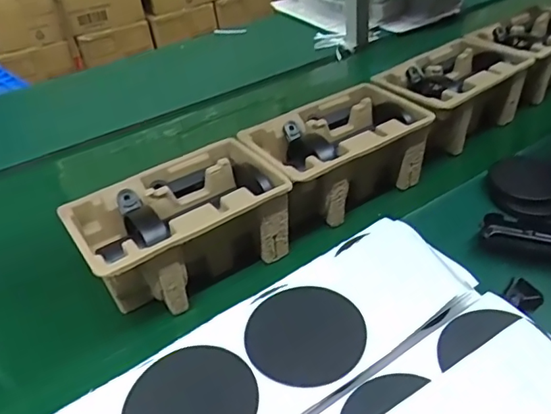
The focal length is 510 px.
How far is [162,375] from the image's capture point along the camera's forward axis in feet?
1.269

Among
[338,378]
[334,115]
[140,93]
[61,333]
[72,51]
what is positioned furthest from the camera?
[72,51]

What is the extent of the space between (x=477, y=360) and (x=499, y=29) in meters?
0.664

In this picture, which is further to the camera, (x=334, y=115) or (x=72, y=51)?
(x=72, y=51)

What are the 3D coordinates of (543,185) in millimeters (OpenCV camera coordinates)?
(361, -29, 664)

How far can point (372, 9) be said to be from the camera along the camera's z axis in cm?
126.3

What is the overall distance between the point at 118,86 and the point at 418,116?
2.796 ft

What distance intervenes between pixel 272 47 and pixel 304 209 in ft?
2.349

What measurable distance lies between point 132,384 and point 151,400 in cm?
2.4

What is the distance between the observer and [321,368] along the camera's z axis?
37.8 centimetres

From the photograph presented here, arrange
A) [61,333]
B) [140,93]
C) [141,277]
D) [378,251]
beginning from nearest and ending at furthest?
[378,251]
[141,277]
[61,333]
[140,93]

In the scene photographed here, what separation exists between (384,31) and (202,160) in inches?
30.64

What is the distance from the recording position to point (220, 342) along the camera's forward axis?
1.324ft

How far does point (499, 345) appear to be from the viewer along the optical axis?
428mm

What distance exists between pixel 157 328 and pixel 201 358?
0.175 metres

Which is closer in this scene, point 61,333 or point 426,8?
point 61,333

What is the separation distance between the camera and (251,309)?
42.7 centimetres

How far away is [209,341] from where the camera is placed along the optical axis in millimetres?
407

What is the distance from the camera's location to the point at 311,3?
54.84 inches

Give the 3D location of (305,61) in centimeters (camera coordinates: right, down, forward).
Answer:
(6.7, -32.6, 114.4)

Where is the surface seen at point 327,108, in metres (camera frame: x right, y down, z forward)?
(0.074, -0.139, 0.717)

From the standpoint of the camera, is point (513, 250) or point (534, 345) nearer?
point (534, 345)

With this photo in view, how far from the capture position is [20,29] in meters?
1.704
